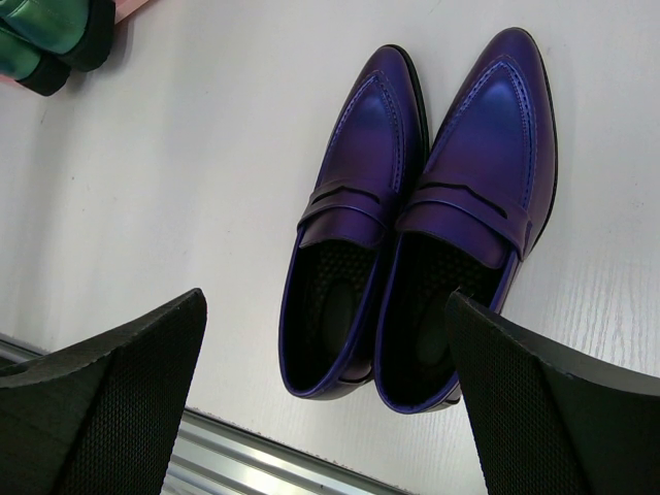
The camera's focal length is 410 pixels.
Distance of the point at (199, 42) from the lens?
47.7 centimeters.

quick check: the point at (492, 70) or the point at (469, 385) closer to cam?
The point at (469, 385).

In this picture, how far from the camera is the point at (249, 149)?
43.6 centimeters.

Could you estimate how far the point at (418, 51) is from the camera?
36.9 centimeters.

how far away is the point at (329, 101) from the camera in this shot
40.1 centimeters.

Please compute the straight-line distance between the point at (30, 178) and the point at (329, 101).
47.9 centimeters.

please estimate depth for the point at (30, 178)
58.6 centimeters.

